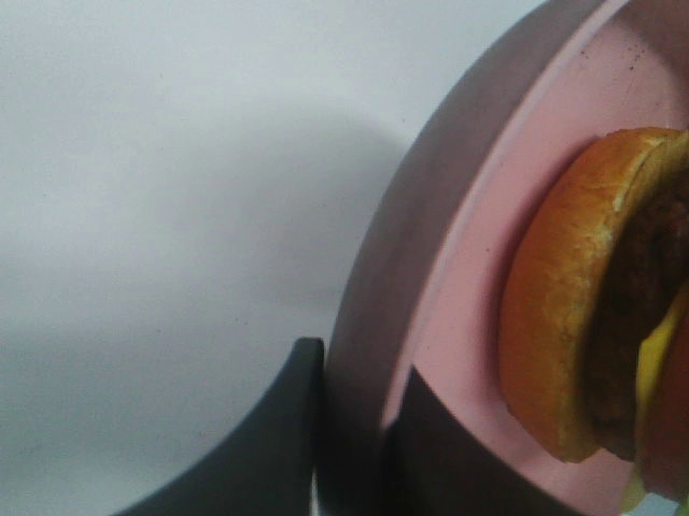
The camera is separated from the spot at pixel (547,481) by 6.5 inches.
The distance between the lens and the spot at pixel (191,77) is 8.9 inches.
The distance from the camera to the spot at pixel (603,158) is 5.4 inches.
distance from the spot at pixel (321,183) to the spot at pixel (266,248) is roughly 1.8 inches
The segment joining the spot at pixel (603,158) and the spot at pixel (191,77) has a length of 6.5 inches.
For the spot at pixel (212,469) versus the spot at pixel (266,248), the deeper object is the spot at pixel (266,248).
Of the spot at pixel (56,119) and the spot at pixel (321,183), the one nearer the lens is the spot at pixel (56,119).
